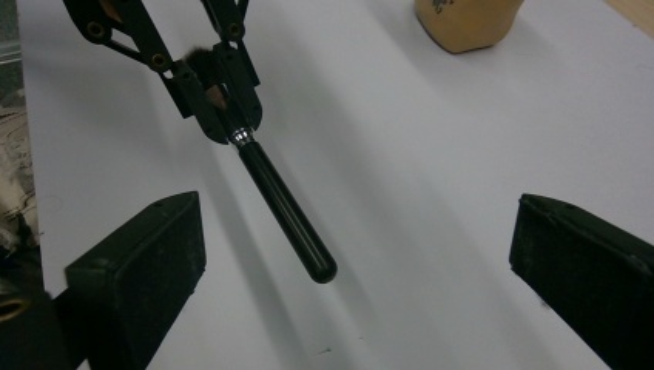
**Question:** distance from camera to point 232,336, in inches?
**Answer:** ~6.6 inches

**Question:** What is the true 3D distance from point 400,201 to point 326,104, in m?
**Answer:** ~0.089 meters

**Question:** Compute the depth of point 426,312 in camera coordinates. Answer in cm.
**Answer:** ~17.9 centimeters

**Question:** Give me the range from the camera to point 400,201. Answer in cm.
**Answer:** ~20.9 centimeters

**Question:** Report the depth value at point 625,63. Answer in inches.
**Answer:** ~11.1 inches

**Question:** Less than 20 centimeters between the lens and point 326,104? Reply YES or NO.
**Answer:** NO

